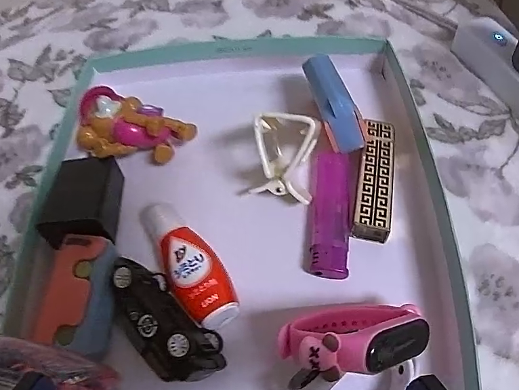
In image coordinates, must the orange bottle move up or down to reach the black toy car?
Down.
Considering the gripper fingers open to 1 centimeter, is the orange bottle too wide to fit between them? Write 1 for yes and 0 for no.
1
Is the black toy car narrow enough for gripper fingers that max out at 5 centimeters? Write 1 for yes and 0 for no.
1
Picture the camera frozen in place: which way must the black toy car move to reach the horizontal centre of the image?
Right.
